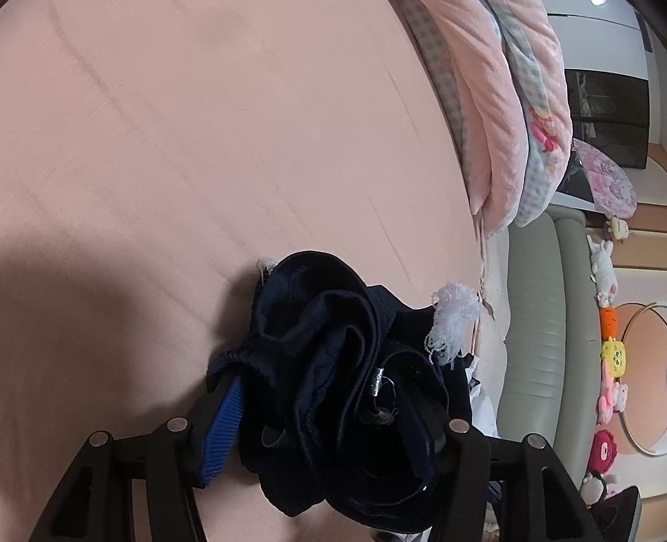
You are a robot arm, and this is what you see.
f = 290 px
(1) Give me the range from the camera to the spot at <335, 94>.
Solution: The spot at <335, 94> sits about 19.2cm away.
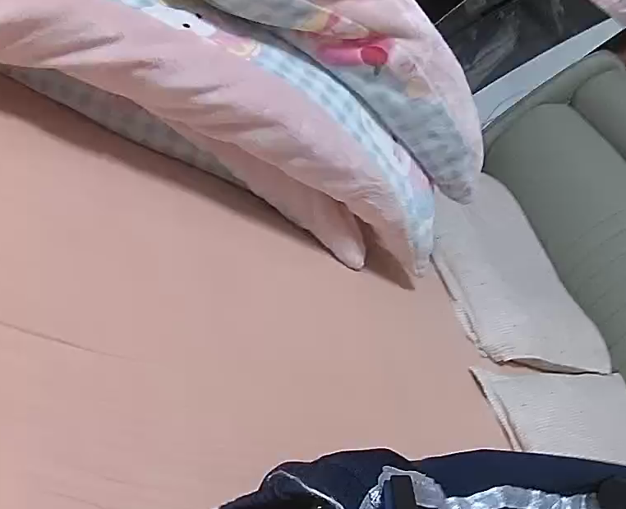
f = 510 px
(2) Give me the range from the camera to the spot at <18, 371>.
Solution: The spot at <18, 371> sits about 33.8cm away.
